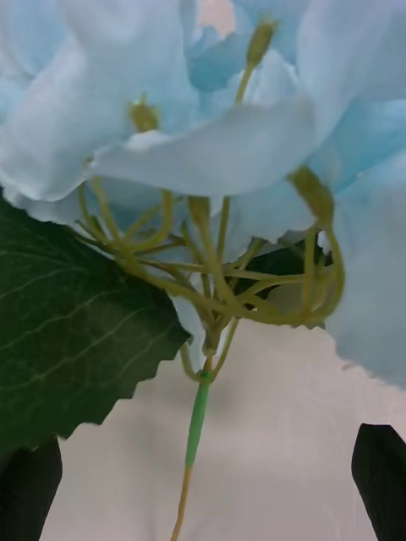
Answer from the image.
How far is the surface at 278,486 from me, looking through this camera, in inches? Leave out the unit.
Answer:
6.4
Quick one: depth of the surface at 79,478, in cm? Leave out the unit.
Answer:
16.7
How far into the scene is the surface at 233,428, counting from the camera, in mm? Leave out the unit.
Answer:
158
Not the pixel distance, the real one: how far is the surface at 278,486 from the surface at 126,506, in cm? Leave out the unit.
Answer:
7.8
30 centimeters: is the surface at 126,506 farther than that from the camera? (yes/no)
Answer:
No
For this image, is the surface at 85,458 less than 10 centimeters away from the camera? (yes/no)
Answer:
No
